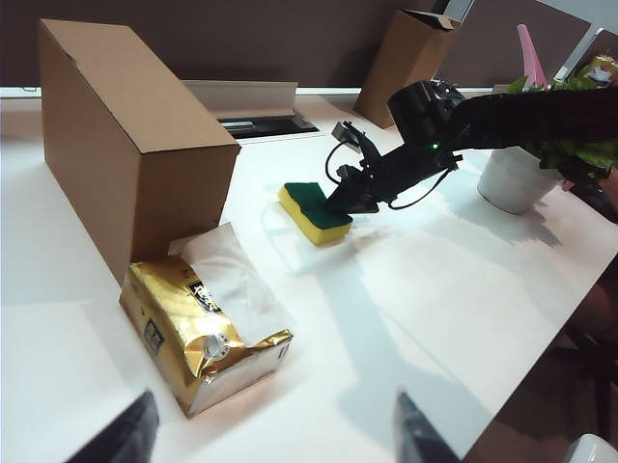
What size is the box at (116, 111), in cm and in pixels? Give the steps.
Real size ≈ 25.9 cm
Endpoints: (61, 20), (191, 236)
Size in the image = √((191 − 61)² + (236 − 20)²) = 252 px
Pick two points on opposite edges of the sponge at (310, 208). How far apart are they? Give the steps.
Real size ≈ 11.6 cm
Endpoints: (285, 183), (340, 239)
Size in the image = √((340 − 285)² + (239 − 183)²) = 78 px
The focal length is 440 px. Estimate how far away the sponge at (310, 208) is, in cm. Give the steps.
Distance = focal length × real size / size in the image = 440 × 11.6 / 78 = 65.4 cm
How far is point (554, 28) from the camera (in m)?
1.714
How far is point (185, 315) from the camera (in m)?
0.373
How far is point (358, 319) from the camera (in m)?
0.532
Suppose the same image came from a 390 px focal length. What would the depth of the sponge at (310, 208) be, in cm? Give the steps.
Distance = focal length × real size / size in the image = 390 × 11.6 / 78 = 58.0 cm
